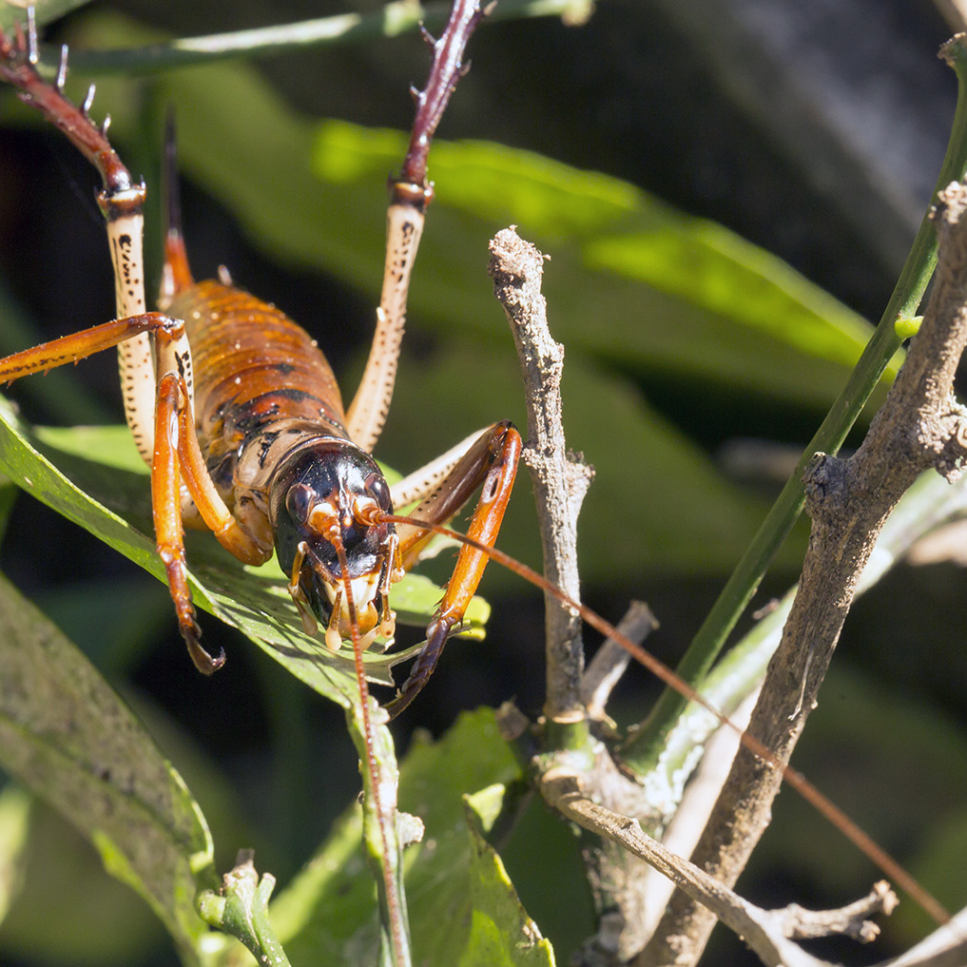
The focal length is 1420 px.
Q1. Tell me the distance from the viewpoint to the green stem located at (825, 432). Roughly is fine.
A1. 100 mm

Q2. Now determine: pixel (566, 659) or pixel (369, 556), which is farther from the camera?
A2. Pixel (369, 556)

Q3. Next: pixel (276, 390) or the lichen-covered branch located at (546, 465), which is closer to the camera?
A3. The lichen-covered branch located at (546, 465)

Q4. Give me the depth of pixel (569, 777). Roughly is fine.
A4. 106 mm

